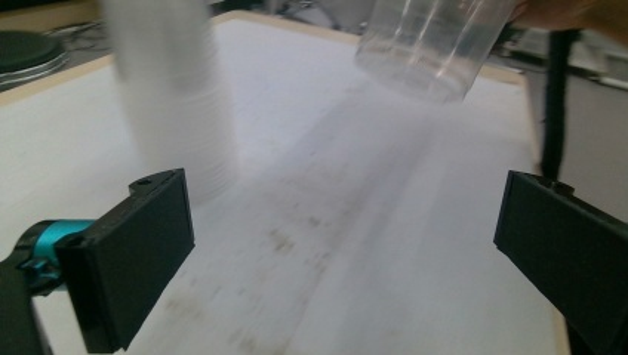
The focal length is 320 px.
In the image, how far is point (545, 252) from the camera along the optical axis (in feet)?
0.261

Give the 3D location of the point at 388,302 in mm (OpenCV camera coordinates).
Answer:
(46, 78, 199)

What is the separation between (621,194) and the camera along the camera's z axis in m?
1.267

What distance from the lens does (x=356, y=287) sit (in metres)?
0.204

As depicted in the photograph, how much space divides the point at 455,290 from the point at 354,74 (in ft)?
1.091

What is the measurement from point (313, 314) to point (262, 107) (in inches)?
9.58

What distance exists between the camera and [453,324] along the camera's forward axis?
0.192 metres

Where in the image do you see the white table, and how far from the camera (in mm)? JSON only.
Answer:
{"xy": [348, 184], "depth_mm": 278}

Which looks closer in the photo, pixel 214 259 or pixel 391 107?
pixel 214 259

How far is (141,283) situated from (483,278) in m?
0.219

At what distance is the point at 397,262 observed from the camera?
0.222m

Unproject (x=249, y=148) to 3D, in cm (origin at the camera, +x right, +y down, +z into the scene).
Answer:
(-6.1, -2.7, 30.3)

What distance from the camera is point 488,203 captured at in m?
0.276

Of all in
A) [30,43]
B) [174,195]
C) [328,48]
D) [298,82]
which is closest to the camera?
[174,195]

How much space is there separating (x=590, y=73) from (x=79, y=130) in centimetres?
311.7

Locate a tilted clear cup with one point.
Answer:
[433,40]

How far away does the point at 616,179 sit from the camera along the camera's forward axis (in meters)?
1.347

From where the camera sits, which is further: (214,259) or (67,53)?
(67,53)

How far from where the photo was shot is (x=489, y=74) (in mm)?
519
